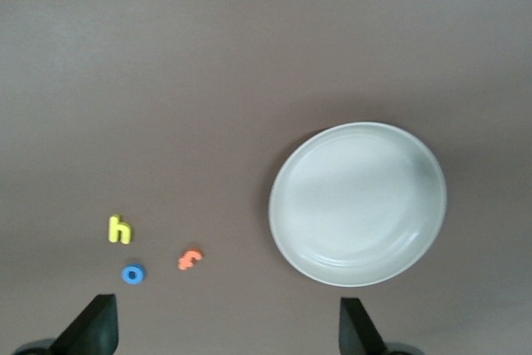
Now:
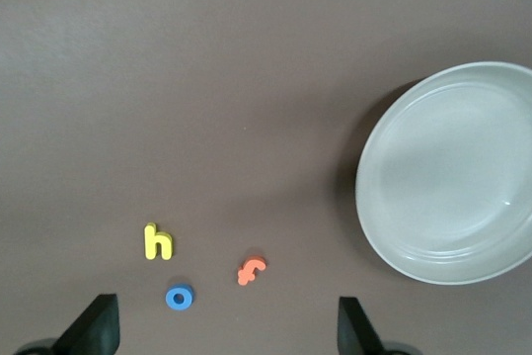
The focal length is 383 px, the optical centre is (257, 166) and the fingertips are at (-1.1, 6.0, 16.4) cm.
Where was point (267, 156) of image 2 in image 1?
[208, 173]
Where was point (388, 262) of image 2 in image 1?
[293, 265]
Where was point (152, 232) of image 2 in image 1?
[116, 222]
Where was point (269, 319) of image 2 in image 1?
[202, 299]
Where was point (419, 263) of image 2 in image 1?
[320, 267]
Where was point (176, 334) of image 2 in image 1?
[128, 303]
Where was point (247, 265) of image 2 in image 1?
[187, 255]
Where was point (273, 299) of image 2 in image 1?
[206, 283]
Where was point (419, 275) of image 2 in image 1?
[318, 277]
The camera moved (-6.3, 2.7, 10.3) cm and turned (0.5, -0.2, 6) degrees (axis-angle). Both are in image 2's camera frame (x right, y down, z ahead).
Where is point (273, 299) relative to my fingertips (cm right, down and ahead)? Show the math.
Same point in image 1: (206, 283)
Lens distortion: small
Without the rotation = (206, 283) rotated by (-0.5, 0.2, -6) degrees = (220, 291)
Disparity in x = 220 - 273 = -53 px
Pixels from centre = 220 - 257 = -37 px
Depth = (focal length * move right - pixels from centre * move ahead) / disparity = (383 * (-6.3) - (-37) * 10.3) / (-53) = (-2412.9 - (-381.1)) / (-53) = -2031.8 / (-53) = 38.3 cm
Right of the camera = (x - centre x) * depth / focal length = (273 - 257) * 38.3 / 383 = 1.6 cm
Down from the camera = (y - centre y) * depth / focal length = (299 - 166) * 38.3 / 383 = 13.3 cm
Offset = (right, down, depth) - fingertips = (1.6, 13.3, 38.3) - (-1.1, 6.0, 16.4) = (2.7, 7.3, 21.9) cm
Between the fingers? no
